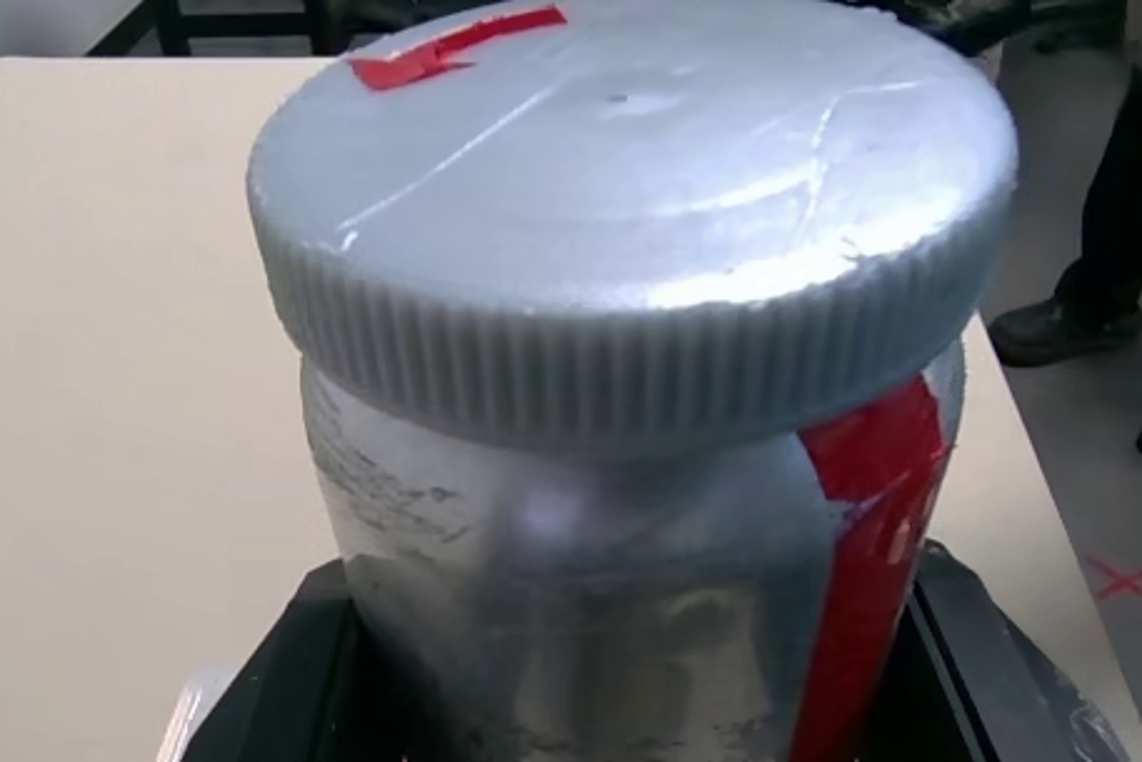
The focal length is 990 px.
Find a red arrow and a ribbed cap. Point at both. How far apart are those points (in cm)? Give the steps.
Red arrow: pixel (416, 63), depth ≈ 9.4 cm
Ribbed cap: pixel (683, 213), depth ≈ 7.2 cm
Difference across the image ≈ 3.1 cm
Depth difference = 9.4 - 7.2 = 2.2 cm
Straight-line distance = √(difference across the image² + depth difference²) = √(3.1² + 2.2²) = 3.8 cm
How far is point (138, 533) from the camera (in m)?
0.34
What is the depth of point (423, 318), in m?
0.07
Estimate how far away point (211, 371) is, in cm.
40.6
